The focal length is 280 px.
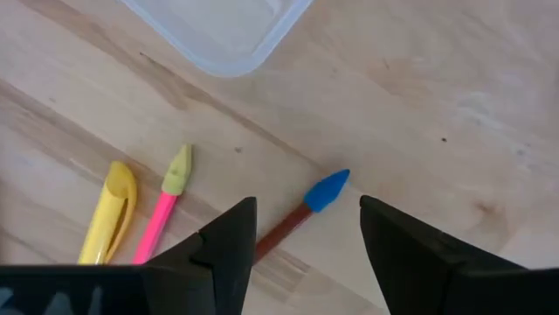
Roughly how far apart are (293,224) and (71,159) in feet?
0.37

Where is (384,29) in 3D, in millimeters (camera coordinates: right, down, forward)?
(46, -57, 124)

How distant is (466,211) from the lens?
140 mm

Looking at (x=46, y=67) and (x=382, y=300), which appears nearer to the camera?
(x=46, y=67)

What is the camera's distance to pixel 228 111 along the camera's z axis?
0.427 feet

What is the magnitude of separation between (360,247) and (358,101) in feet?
0.24

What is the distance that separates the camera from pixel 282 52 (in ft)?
0.41

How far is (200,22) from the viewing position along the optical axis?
121mm

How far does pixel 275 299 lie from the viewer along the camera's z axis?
0.15 m

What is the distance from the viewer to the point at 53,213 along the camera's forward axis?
0.455ft

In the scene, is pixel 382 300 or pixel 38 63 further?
pixel 382 300

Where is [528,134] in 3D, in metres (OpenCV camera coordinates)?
(0.119, -0.011, 0.133)

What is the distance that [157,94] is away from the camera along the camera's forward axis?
12.9cm

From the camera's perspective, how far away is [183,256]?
0.06m

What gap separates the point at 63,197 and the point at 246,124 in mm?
98

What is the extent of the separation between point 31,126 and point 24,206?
40 mm
